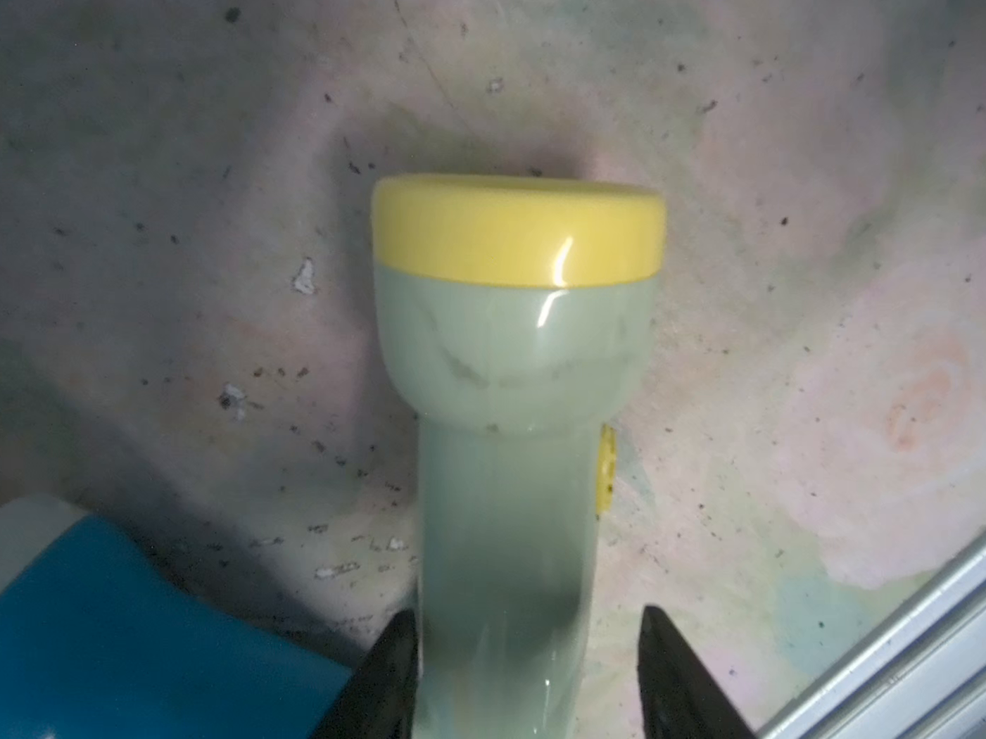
Q: What left-right and up-down translation of the end effector aligns it with the pale green flashlight at pixel <512, 347>, leaving depth alone? [cm] Roughly is fine.
A: left: 0 and up: 6
